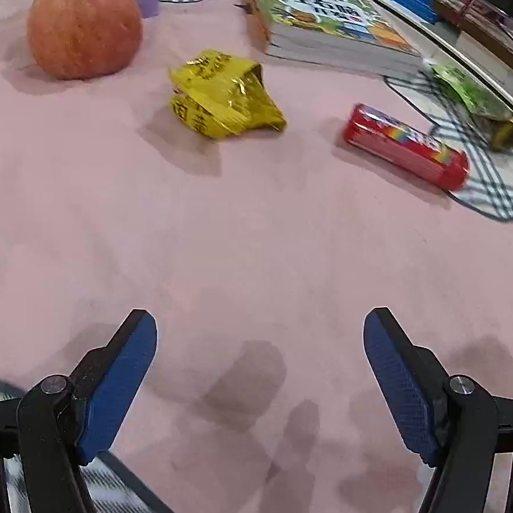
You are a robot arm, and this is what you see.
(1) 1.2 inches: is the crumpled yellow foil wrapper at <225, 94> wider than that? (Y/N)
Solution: Y
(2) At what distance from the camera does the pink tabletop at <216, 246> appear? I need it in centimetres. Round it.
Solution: Approximately 17 centimetres.
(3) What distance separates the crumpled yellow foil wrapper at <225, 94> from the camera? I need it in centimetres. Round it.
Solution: It's about 19 centimetres away.
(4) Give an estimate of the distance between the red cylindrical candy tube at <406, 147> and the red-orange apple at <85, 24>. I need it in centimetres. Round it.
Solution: Around 24 centimetres.
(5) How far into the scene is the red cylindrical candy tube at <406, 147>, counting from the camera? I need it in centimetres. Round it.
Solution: Estimated at 22 centimetres.
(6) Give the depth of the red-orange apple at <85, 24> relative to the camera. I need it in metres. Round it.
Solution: It's roughly 0.21 metres from the lens.
